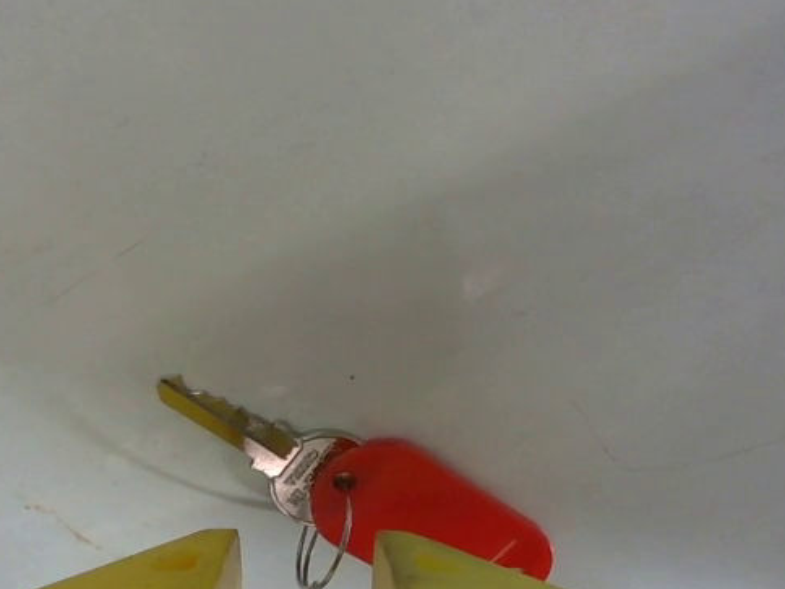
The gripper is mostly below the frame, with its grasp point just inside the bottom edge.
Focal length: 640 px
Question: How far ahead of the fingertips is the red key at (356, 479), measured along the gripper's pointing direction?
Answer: 0.013 m

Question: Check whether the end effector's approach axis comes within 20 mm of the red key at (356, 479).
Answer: yes

